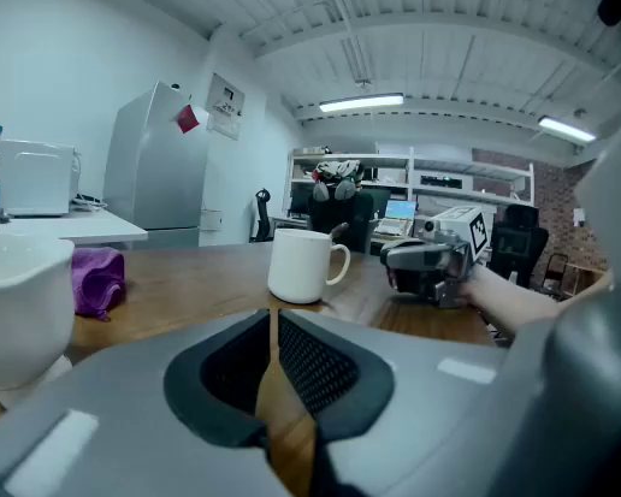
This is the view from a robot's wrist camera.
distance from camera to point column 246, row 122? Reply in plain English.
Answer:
The estimated depth of point column 246, row 122 from the camera is 177.6 cm.
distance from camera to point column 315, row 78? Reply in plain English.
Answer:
The estimated depth of point column 315, row 78 from the camera is 200.4 cm.
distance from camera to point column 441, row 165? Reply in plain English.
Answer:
The estimated depth of point column 441, row 165 from the camera is 149.8 cm.
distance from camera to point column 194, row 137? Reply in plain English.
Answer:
The estimated depth of point column 194, row 137 from the camera is 86.8 cm.
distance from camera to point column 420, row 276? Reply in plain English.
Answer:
The estimated depth of point column 420, row 276 from the camera is 28.5 cm.
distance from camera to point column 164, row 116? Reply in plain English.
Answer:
The estimated depth of point column 164, row 116 from the camera is 62.6 cm.
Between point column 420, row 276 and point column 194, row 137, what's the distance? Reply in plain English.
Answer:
The 3D distance between point column 420, row 276 and point column 194, row 137 comes to 130.5 cm.
